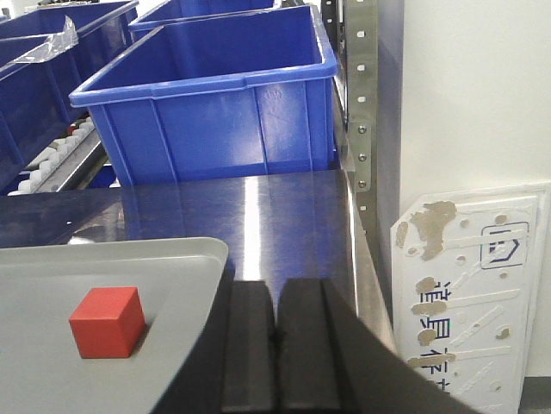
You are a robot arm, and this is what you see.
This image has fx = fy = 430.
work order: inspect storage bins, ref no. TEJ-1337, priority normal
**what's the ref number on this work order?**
TEJ-1337

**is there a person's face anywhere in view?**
no, there's no face in view.

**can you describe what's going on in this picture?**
a dark gripper reaches in from the bottom edge, next to a pale grey tray holding a single block on a dark, shiny surface. plastic bins sit behind it near a perforated metal post, and on the right there's a worn white panel with printed characters and brownish patches.

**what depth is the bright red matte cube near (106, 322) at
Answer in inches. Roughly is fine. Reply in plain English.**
Along the camera's viewing axis, the bright red matte cube near (106, 322) is 12 inches out.

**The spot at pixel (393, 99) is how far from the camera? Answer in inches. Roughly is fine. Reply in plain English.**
Measured from the camera, the spot at pixel (393, 99) is 31 inches away.

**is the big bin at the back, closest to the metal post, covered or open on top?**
open on top

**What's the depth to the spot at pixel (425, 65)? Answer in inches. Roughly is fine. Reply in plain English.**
From where the picture was taken, the spot at pixel (425, 65) is about 30 inches away.

